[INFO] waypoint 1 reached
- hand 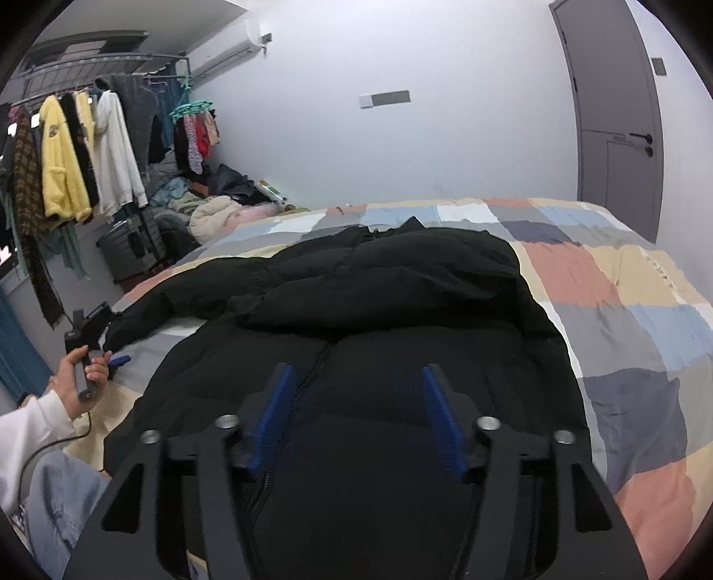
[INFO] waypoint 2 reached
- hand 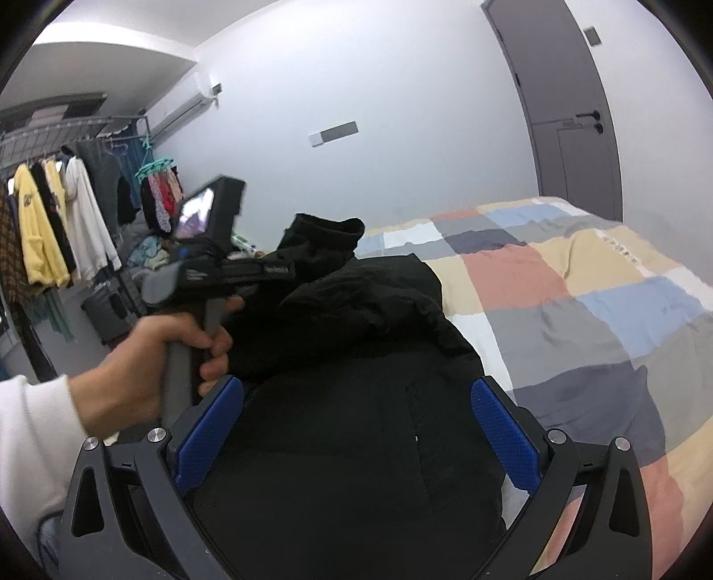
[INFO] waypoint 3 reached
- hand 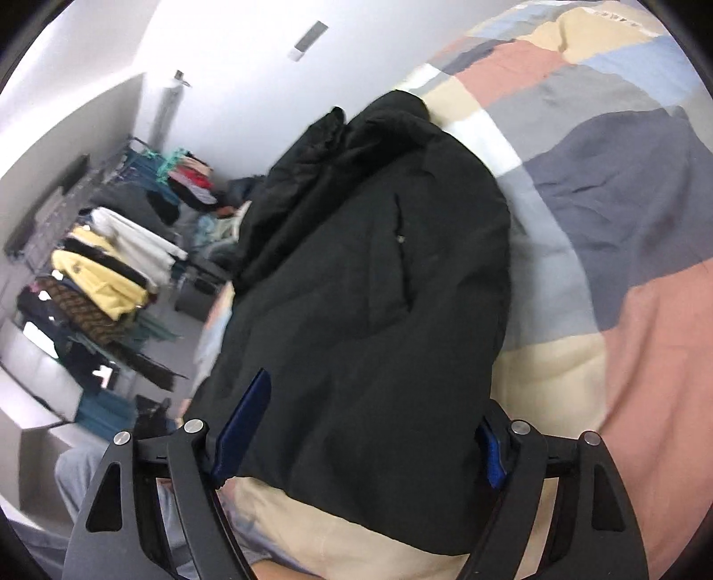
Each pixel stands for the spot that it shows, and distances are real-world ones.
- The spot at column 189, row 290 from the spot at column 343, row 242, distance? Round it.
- 7 ft
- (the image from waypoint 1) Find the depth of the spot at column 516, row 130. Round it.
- 4 ft
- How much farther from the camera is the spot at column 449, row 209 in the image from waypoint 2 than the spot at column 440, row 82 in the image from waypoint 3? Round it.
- 5 ft
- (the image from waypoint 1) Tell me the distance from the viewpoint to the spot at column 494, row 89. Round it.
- 4 ft
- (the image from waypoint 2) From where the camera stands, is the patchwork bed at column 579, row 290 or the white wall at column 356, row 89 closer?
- the patchwork bed
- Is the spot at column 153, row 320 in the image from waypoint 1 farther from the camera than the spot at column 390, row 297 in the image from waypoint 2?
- yes
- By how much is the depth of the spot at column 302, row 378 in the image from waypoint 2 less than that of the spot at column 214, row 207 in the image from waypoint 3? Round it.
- 6 ft
